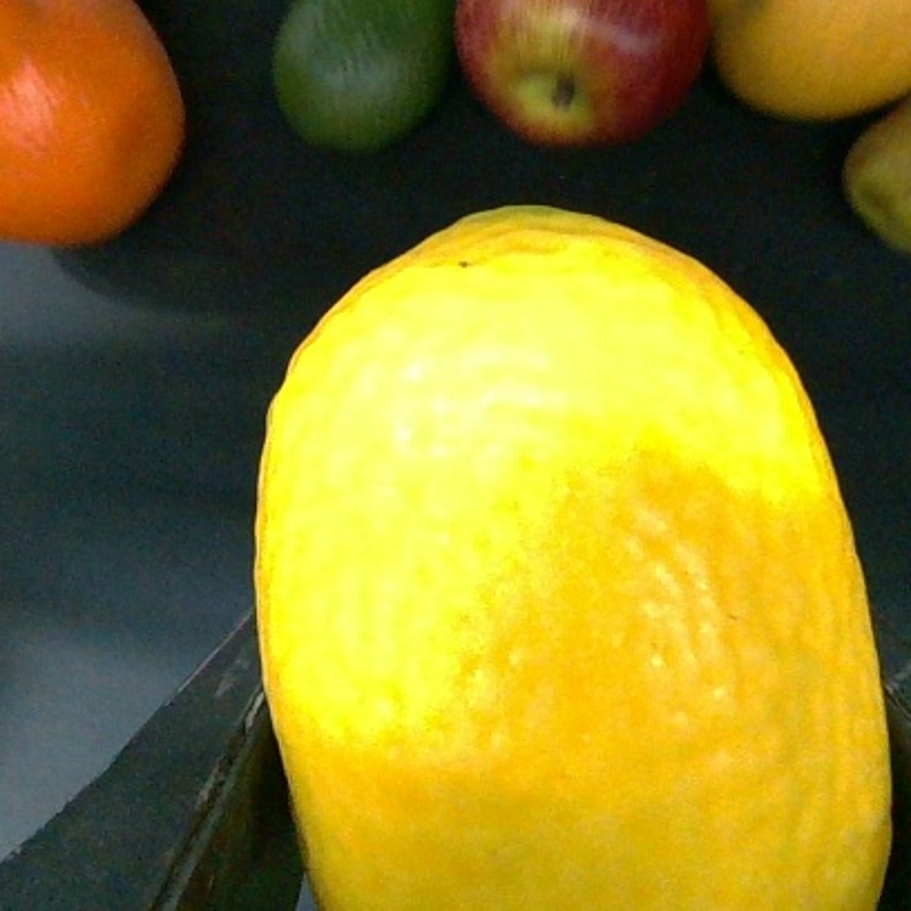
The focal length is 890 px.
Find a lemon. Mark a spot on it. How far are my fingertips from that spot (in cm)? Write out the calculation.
Where the fingertips would meet: pixel (547, 585), depth ≈ 10.0 cm
Lemon: pixel (568, 579), depth ≈ 6.3 cm
Ahead = object depth - fingertip depth = 6.3 - 10.0 = -3.7 cm
Right of the fingertips ≈ -0.1 cm
Down from the fingertips ≈ -0.9 cm
Distance = sqrt(ahead^2 + right^2 + down^2) = sqrt((-3.7)^2 + (-0.1)^2 + (-0.9)^2) = 3.8 cm
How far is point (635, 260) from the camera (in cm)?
7.3
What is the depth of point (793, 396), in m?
0.073
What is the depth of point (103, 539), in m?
0.305
